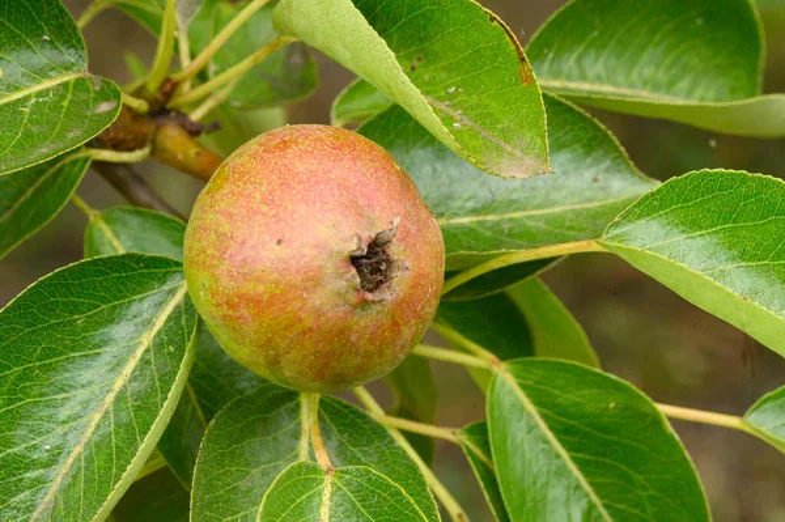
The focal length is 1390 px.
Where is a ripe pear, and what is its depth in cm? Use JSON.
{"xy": [313, 259], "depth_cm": 23.2}
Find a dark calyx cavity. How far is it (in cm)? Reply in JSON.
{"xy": [376, 261], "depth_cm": 23.6}
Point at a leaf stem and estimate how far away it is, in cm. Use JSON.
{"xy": [521, 259], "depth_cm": 27.9}
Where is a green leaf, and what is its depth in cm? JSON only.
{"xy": [516, 202], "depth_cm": 29.9}
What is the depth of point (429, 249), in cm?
24.6
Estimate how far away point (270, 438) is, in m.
0.277
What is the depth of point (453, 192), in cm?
29.9
